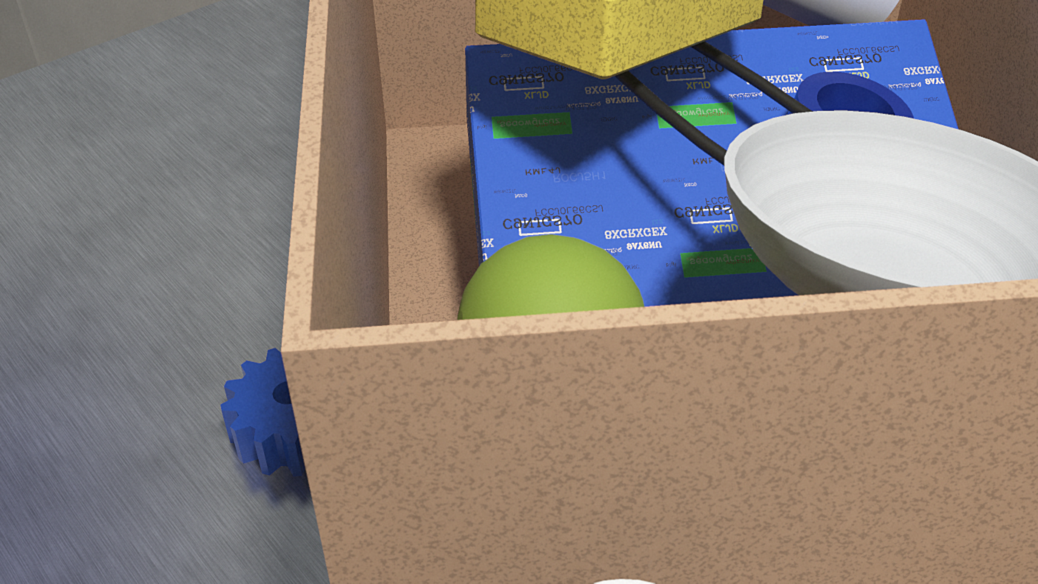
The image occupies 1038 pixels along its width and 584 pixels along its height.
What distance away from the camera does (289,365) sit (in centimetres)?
22.5

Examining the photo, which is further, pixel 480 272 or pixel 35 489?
pixel 35 489

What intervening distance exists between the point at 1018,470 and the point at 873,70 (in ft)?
0.878

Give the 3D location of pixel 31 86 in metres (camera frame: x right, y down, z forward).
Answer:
(-0.298, -0.126, 0.703)

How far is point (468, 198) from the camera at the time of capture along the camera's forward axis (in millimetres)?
611

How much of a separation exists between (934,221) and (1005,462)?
0.130 m

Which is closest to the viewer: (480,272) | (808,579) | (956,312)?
(956,312)

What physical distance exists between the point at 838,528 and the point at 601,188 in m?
0.218

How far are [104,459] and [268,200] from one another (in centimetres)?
18.2

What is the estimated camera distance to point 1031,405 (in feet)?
0.837

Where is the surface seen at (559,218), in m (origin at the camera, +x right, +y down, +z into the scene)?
(0.016, -0.030, 0.462)

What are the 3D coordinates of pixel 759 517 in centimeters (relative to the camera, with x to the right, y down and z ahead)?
(5.7, 5.4, 27.4)

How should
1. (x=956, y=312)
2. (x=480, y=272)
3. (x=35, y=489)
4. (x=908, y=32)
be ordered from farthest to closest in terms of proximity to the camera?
(x=908, y=32)
(x=35, y=489)
(x=480, y=272)
(x=956, y=312)

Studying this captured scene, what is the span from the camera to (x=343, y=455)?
24.4 centimetres

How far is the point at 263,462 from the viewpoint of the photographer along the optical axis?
18.65 inches

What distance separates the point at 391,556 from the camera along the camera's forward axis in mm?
271

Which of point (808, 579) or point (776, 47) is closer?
point (808, 579)

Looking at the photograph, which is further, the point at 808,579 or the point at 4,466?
the point at 4,466

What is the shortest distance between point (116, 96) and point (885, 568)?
556 mm

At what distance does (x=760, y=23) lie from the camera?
0.636 m

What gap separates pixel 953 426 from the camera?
258 millimetres

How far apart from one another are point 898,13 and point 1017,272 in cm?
32.8

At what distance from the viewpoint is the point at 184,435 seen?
495 millimetres
